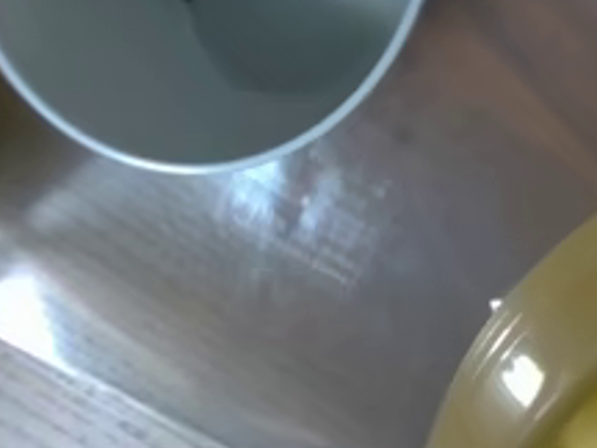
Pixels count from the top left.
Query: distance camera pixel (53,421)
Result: 25.9 centimeters.
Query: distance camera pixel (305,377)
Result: 24.8 centimeters.
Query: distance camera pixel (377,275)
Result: 24.1 centimeters.
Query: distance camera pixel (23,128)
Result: 24.7 centimeters.
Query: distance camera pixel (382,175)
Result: 23.7 centimeters.
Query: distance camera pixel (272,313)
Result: 24.6 centimeters.
